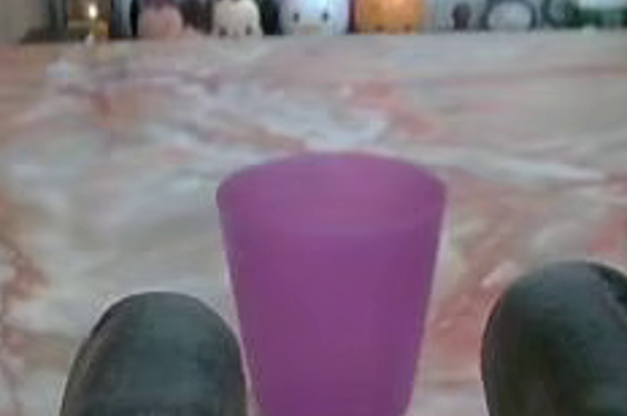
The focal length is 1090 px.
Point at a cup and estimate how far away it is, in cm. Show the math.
Location: (333, 295)
Edge pixels: (236, 298), (431, 298)
Size in the image = 431 − 236 = 195 px
Physical size ≈ 6.3 cm
Distance = focal length × physical size / size in the image = 1090 × 6.3 / 195 = 35.2 cm
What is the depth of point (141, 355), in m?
0.090
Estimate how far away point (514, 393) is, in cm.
10.6
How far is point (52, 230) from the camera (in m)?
0.554
